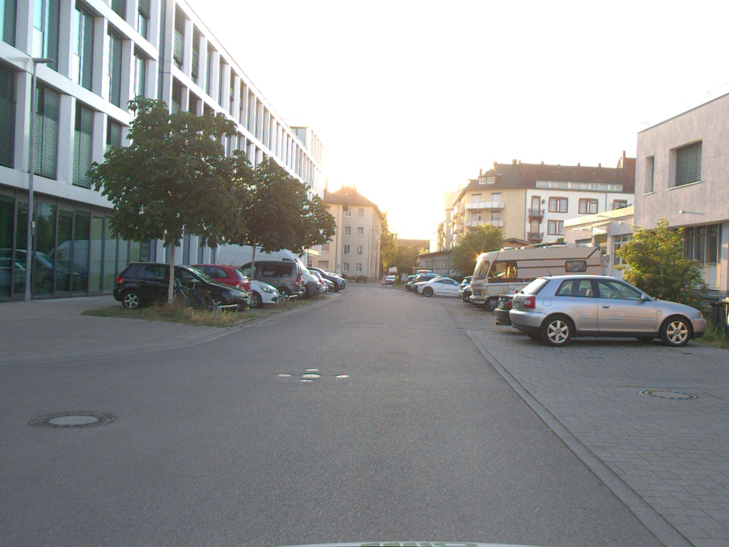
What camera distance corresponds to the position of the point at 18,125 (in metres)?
22.7

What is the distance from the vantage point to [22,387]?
29.8 feet

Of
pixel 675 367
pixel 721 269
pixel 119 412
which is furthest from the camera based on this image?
pixel 721 269

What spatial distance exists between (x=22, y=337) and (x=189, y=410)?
851 cm

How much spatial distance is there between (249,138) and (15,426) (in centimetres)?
4771

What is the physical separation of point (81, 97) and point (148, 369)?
18347 mm

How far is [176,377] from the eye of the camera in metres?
10.1

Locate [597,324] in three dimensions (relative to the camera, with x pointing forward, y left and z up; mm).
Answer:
(15141, -4819, -1002)

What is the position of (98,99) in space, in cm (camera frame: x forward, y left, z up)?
(2771, 996, 620)

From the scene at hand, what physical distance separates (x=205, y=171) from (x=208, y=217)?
1.84 meters

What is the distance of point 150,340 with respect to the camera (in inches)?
597

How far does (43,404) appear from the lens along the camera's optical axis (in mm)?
8001

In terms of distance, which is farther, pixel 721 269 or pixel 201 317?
pixel 721 269

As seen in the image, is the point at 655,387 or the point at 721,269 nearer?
the point at 655,387

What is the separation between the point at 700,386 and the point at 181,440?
7.13 m

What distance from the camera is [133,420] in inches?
286

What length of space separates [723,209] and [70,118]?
24.7 m

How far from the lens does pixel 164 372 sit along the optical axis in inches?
422

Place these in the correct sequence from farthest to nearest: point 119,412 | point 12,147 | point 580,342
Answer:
point 12,147 > point 580,342 > point 119,412

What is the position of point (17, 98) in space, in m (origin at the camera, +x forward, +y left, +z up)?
(22.69, 10.60, 5.11)

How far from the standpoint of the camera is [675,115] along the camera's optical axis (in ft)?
108

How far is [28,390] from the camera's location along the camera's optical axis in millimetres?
8930

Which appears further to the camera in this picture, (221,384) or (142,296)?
(142,296)
